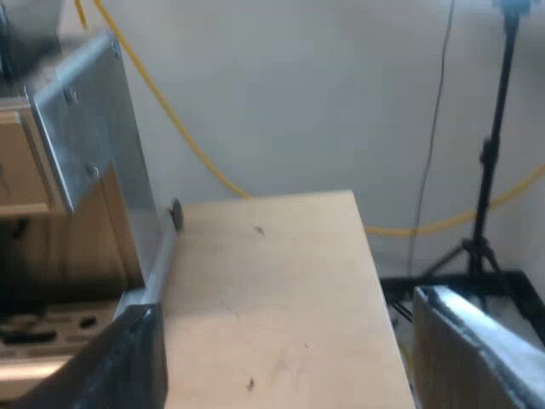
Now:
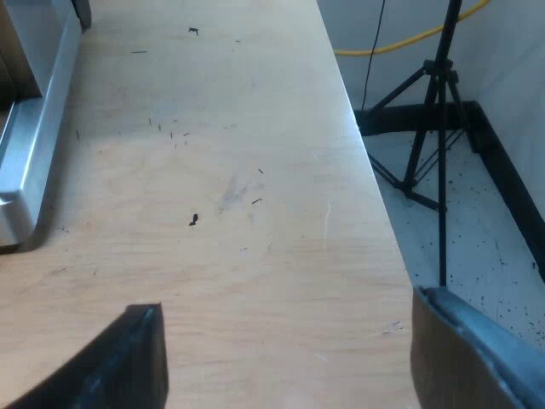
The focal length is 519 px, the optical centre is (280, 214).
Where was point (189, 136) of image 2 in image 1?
[251, 315]
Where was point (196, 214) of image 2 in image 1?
[252, 380]
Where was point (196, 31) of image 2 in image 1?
[261, 231]
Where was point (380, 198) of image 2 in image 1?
[401, 371]
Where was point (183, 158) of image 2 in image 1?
[245, 333]
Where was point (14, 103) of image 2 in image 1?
[124, 292]
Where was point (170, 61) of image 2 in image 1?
[239, 255]
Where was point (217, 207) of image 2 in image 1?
[270, 375]
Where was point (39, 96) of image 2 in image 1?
[142, 286]
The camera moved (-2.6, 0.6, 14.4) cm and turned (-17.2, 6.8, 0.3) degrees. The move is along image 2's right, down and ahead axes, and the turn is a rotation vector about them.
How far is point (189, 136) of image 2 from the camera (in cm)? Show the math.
Same point in image 1: (251, 315)
Lens distortion: small
Without the rotation = (251, 315) rotated by (17.2, -6.8, -0.3) degrees = (189, 158)
Disparity in y = 158 - 136 = 22 px
Pixels from centre = 158 - 214 = -56 px
Depth = (focal length × move down - pixels from centre × move ahead) / disparity = (519 × 0.6 - (-56) × 14.4) / 22 = (311.4 - (-806.4)) / 22 = 1117.8 / 22 = 50.8 cm
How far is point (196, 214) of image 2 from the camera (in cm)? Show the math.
Same point in image 1: (252, 380)
Lens distortion: small
Without the rotation = (252, 380) rotated by (17.2, -6.8, -0.3) degrees = (192, 220)
Disparity in y = 220 - 214 = 6 px, too small to triangulate
Estimated depth ≈ 44.0 cm
